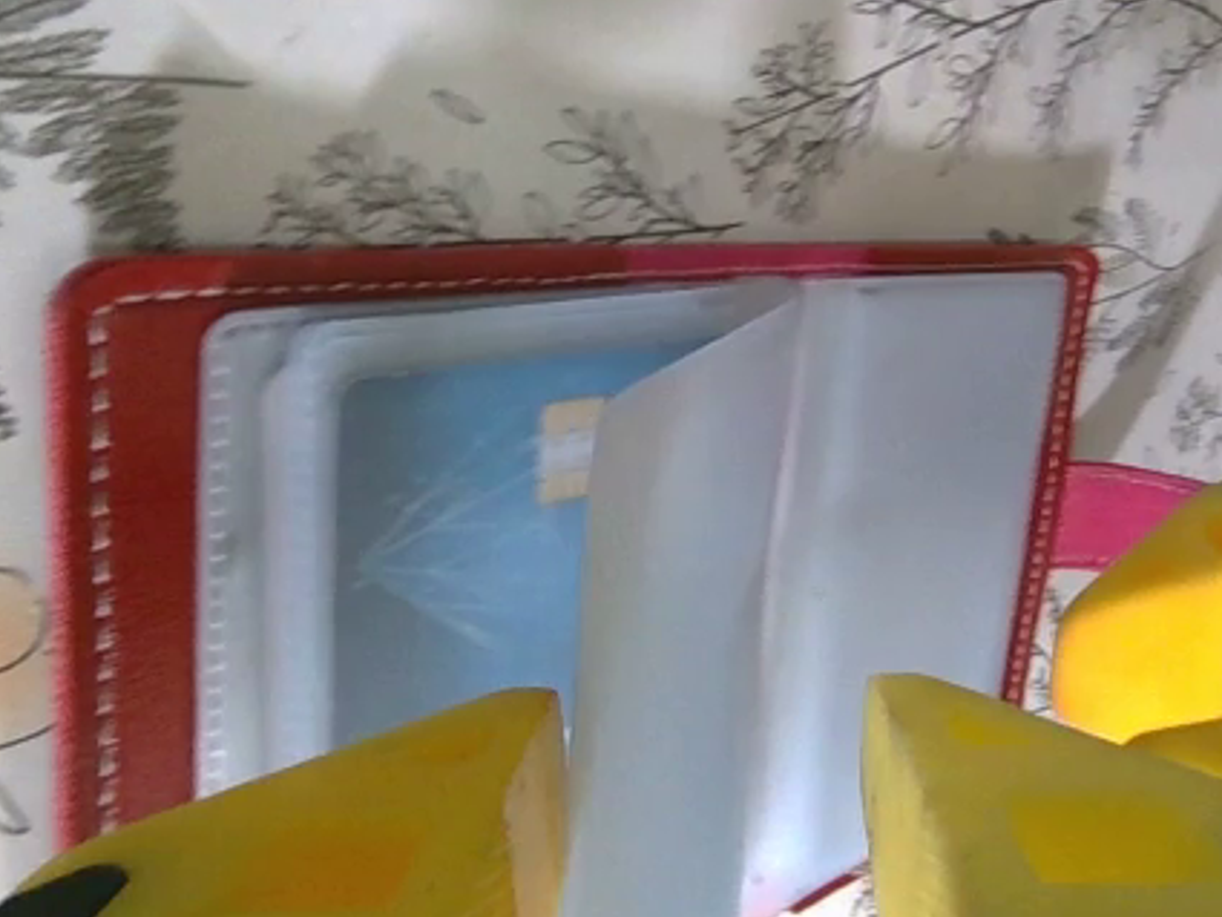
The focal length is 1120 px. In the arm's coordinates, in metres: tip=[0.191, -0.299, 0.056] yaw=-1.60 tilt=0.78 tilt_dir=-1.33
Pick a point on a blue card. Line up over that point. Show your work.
Blue card: at (458, 556)
Spot straight below the gripper: (488, 594)
Offset right in the picture ≈ -0.002 m
Offset up in the picture ≈ 0.005 m
Picture right, in the arm's axes = (cos(yaw), sin(yaw)) = (cos(-1.60), sin(-1.60)) = (-0.029, -1.000)
Picture up, in the arm's axes = (-sin(yaw), cos(yaw)) = (1.000, -0.029)
Move = offset right * picture right + offset up * picture up = -0.002 * (-0.029, -1.000) + 0.005 * (1.000, -0.029) = (0.005, 0.002) m
Target = tip + move = (0.191, -0.299) + (0.005, 0.002) = (0.196, -0.297) m
Distance to move = sqrt(0.005^2 + 0.002^2) = 0.005 m
Already lined up (within 0.02 m)? 0.005 < 0.02, so yes
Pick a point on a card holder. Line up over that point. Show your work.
Card holder: at (84, 556)
Spot straight below the gripper: (488, 594)
Offset right in the picture ≈ -0.035 m
Offset up in the picture ≈ 0.015 m
Picture right, in the arm's axes = (cos(yaw), sin(yaw)) = (cos(-1.60), sin(-1.60)) = (-0.029, -1.000)
Picture up, in the arm's axes = (-sin(yaw), cos(yaw)) = (1.000, -0.029)
Move = offset right * picture right + offset up * picture up = -0.035 * (-0.029, -1.000) + 0.015 * (1.000, -0.029) = (0.016, 0.035) m
Target = tip + move = (0.191, -0.299) + (0.016, 0.035) = (0.207, -0.264) m
Distance to move = sqrt(0.016^2 + 0.035^2) = 0.038 m
Already lined up (within 0.02 m)? 0.038 >= 0.02, so no
